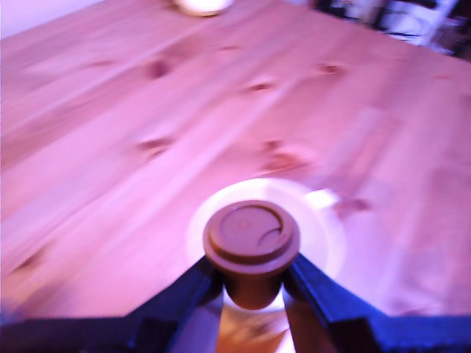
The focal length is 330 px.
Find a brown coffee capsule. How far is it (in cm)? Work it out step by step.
Position in the image: (251, 238)
Opposite edges: (221, 270), (297, 227)
Apparent size = sqrt((297 - 221)**2 + (270 - 227)**2) = 87 px
True size ~ 2.7 cm
Distance from the camera = focal length * true size / apparent size = 330 * 2.7 / 87 = 10.2 cm
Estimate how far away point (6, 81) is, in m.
0.400
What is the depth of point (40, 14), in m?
0.488
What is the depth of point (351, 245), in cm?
28.1
